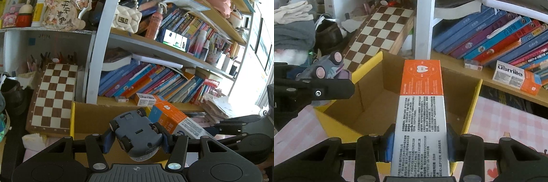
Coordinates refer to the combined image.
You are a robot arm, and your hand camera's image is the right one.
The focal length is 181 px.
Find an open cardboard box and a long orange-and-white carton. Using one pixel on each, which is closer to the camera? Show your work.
Open cardboard box: at (367, 107), depth ≈ 42.8 cm
Long orange-and-white carton: at (421, 105), depth ≈ 13.9 cm
Comparison: 13.9 < 42.8
Closer to the camera: long orange-and-white carton
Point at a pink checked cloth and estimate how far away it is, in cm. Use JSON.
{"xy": [533, 131], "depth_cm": 38.6}
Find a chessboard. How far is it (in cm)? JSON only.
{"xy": [379, 33], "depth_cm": 49.6}
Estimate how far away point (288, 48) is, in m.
0.399
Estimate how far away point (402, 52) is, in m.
0.595
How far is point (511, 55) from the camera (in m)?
0.466
